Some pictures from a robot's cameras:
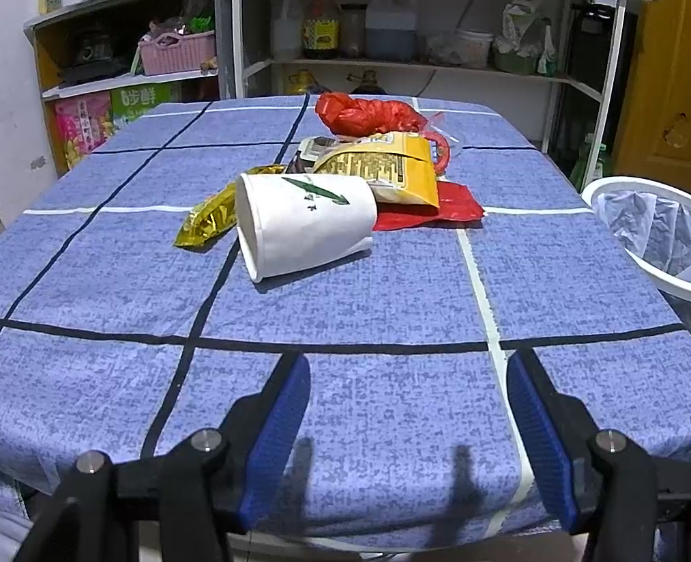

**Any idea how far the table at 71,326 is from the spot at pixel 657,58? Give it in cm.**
Roughly 141.8 cm.

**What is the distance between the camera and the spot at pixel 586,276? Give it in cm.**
Roughly 26.4 cm.

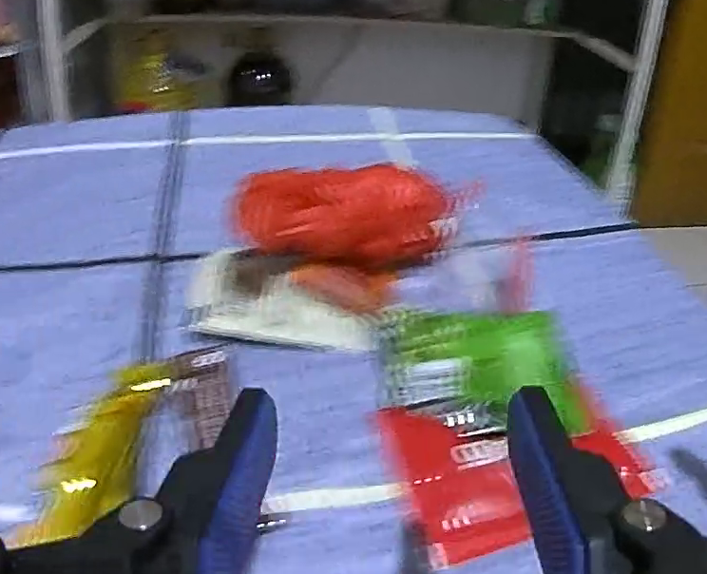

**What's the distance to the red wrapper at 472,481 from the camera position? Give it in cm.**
Roughly 20.3 cm.

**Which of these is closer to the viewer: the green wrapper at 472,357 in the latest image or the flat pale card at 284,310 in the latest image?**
The green wrapper.

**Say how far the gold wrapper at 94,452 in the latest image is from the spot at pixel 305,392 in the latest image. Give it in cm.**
Roughly 9.1 cm.

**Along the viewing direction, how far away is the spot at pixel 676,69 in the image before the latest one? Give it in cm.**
Roughly 85.5 cm.

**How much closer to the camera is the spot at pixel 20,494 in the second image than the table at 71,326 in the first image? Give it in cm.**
4.8 cm.

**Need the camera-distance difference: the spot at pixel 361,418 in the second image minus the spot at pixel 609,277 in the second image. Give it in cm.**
Roughly -8.8 cm.

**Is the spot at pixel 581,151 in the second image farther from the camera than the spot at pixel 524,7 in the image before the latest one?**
Yep.

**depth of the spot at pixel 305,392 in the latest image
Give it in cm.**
Roughly 23.8 cm.

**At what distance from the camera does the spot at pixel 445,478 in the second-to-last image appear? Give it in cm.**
Roughly 15.9 cm.

